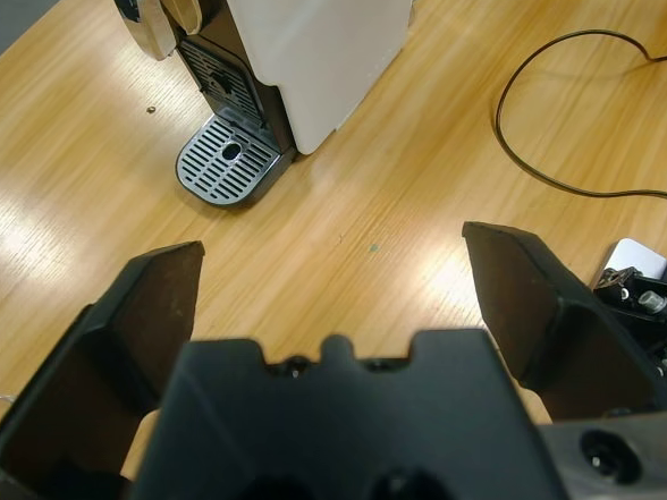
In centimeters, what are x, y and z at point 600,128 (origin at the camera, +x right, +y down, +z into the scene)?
(25.7, -11.7, 32.5)

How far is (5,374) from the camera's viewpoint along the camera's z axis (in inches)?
11.49

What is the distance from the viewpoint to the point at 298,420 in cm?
4.7

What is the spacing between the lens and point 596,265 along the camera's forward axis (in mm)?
286

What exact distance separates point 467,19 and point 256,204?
30.7cm

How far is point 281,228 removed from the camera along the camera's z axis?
1.041 ft

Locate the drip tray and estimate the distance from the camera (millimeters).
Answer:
[228, 158], 319 millimeters

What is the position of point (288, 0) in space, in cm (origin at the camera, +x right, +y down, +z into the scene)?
(-2.6, -14.5, 20.2)

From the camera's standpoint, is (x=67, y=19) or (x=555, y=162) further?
(x=67, y=19)

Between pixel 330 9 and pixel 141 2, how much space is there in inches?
4.69

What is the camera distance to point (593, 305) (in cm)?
7.2

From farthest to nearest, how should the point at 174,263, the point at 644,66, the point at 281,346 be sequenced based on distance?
1. the point at 644,66
2. the point at 281,346
3. the point at 174,263

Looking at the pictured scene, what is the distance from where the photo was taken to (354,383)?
0.166 feet

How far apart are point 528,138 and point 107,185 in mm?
418

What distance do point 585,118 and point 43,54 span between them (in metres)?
0.610

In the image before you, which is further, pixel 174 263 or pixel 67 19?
pixel 67 19

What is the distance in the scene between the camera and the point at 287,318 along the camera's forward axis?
0.955 feet

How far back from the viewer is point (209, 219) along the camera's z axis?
0.325 metres
